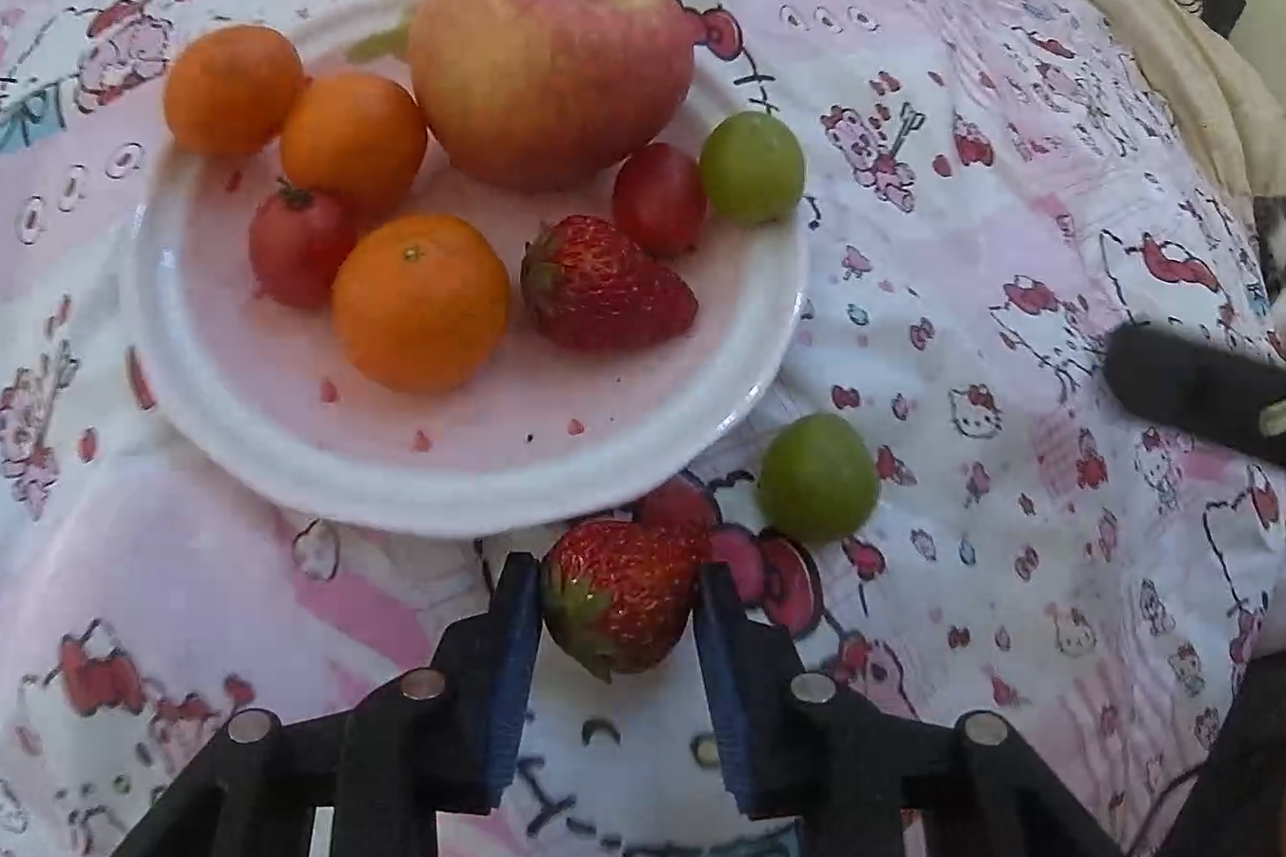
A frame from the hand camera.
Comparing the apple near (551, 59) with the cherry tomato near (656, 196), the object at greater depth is the cherry tomato.
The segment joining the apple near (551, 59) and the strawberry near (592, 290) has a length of 5.8 centimetres.
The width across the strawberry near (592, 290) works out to 4.2 centimetres.
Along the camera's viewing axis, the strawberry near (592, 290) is 13.7 centimetres out.
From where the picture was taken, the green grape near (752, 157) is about 14.6 centimetres away.
